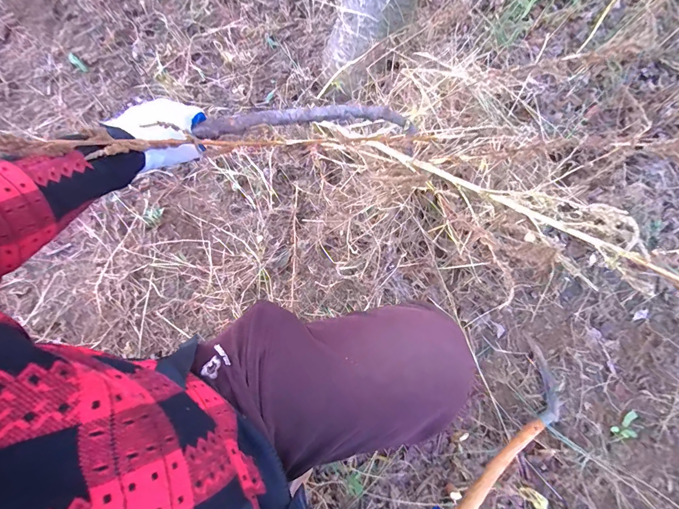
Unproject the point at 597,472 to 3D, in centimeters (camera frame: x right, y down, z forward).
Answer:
(51.0, 43.3, 71.5)

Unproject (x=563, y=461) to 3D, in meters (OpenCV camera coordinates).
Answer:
(0.460, 0.425, 0.741)

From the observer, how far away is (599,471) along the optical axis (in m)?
0.71

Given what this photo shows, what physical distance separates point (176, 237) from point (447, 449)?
0.77 m

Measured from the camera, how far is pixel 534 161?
87.4cm

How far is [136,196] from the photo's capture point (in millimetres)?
909

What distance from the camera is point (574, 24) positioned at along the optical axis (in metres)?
1.18

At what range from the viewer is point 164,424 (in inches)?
9.30

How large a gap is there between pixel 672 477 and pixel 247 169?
117.0 cm

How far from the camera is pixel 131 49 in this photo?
1076 millimetres

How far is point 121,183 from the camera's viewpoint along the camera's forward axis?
435mm

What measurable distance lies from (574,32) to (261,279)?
4.144 ft

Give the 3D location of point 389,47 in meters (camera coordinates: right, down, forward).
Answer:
(0.127, -0.528, 0.922)

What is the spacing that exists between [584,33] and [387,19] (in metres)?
0.77

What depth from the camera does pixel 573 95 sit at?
1087 millimetres

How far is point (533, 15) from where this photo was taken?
1.17m

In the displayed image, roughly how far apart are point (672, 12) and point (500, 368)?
128.3cm

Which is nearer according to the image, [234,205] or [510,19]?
[234,205]

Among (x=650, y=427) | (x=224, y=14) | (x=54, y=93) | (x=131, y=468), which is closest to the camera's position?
(x=131, y=468)

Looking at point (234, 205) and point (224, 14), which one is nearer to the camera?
point (234, 205)

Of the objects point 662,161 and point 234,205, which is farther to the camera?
point 662,161

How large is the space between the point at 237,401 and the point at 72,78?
1108mm

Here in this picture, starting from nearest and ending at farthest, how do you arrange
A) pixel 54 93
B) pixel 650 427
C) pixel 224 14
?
pixel 650 427 < pixel 54 93 < pixel 224 14
